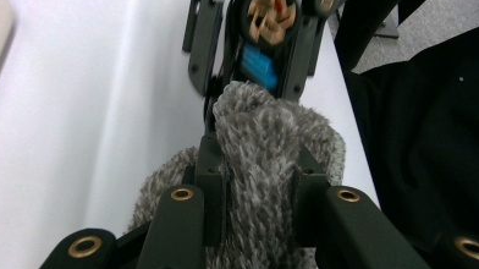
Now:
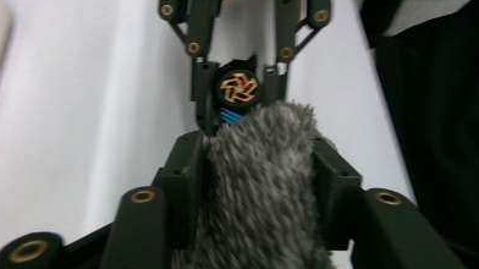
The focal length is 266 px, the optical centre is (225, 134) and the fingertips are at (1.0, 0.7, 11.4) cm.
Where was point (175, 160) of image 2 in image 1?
[206, 159]
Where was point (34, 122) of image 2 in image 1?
[32, 123]
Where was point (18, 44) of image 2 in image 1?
[18, 44]
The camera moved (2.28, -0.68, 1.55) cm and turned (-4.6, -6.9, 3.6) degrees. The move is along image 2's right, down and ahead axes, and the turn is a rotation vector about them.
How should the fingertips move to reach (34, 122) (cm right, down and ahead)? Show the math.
In image 1: (32, 123)
Lens distortion: small
With the camera's turn undone = (32, 123) rotated by (4.6, 6.9, -3.6) degrees = (76, 113)
Shift in x = 76 − 34 = 42 px
Pixels from centre = 76 − 225 = -149 px
Depth = (focal length × move right − pixels from centre × move ahead) / shift = (266 × 2.28 − (-149) × 1.55) / 42 = (606.48 − (-230.95)) / 42 = 837.43 / 42 = 19.9 cm
Right of the camera = (x − centre x) × depth / focal length = (34 − 225) × 19.9 / 266 = -14.3 cm
Down from the camera = (y − centre y) × depth / focal length = (122 − 134) × 19.9 / 266 = -0.9 cm
Offset = (right, down, depth) − fingertips = (-14.3, -0.9, 19.9) − (1.0, 0.7, 11.4) = (-15.3, -1.6, 8.5) cm
If I closed now, would that point be between the fingertips? no
